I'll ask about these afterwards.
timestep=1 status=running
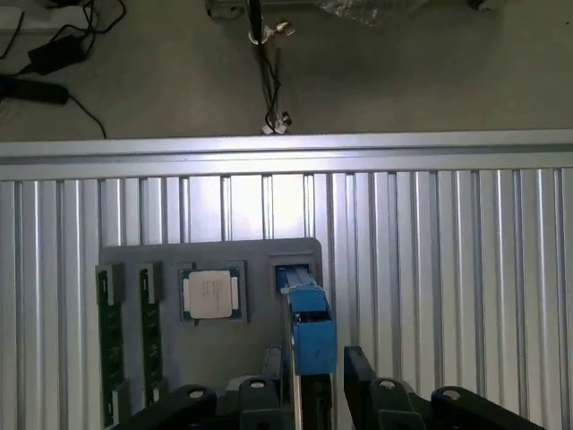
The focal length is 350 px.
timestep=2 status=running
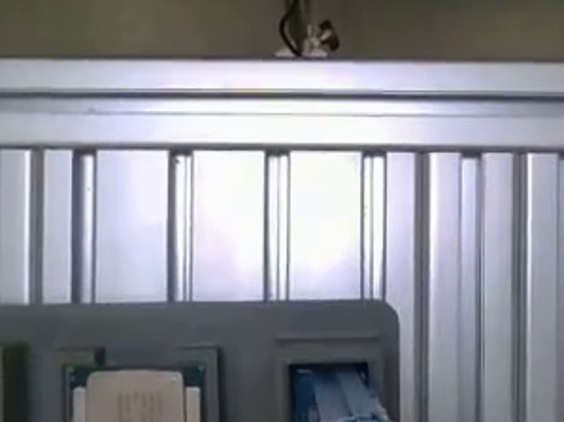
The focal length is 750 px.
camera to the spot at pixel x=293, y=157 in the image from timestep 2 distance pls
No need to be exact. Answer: It's 31 centimetres away.
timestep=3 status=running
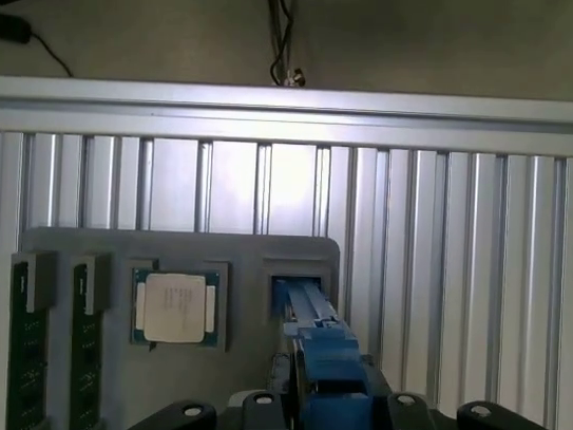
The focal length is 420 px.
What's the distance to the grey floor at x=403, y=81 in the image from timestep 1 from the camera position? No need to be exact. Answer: Approximately 119 centimetres.
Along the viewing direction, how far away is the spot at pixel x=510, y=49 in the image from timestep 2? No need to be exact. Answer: 115 centimetres from the camera.
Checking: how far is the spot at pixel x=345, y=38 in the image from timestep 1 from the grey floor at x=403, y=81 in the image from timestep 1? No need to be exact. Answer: ~24 centimetres
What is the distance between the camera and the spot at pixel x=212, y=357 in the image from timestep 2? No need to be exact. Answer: Approximately 28 centimetres.
